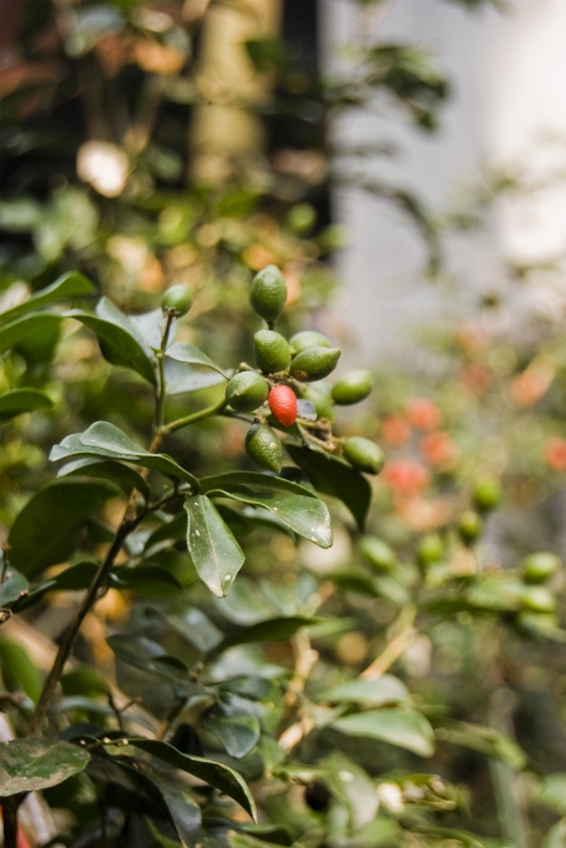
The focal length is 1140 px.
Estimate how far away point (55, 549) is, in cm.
35.2
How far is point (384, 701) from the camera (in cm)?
40.7
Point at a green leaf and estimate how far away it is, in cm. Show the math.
Location: (119, 449)
Endpoints: (66, 437), (196, 478)
Apparent span = √((196 − 66)² + (478 − 437)²) = 136 px
Physical span ≈ 3.5 cm
Depth = focal length × physical span ÷ apparent span = 1140 × 3.5 ÷ 136 = 29.3 cm
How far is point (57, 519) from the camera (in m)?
0.342
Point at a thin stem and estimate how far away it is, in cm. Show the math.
Location: (77, 626)
Endpoints: (28, 733), (140, 516)
Apparent span = √((140 − 28)² + (733 − 516)²) = 244 px
Physical span ≈ 6.8 cm
Depth = focal length × physical span ÷ apparent span = 1140 × 6.8 ÷ 244 = 31.8 cm
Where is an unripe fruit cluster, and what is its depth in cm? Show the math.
Location: (296, 368)
Endpoints: (253, 281), (368, 473)
Apparent span = √((368 − 253)² + (473 − 281)²) = 224 px
Physical span ≈ 6.0 cm
Depth = focal length × physical span ÷ apparent span = 1140 × 6.0 ÷ 224 = 30.5 cm
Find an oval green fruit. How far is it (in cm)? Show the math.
Location: (268, 293)
Endpoints: (268, 322), (269, 266)
Apparent span = √((269 − 268)² + (322 − 266)²) = 56 px
Physical span ≈ 1.6 cm
Depth = focal length × physical span ÷ apparent span = 1140 × 1.6 ÷ 56 = 32.6 cm
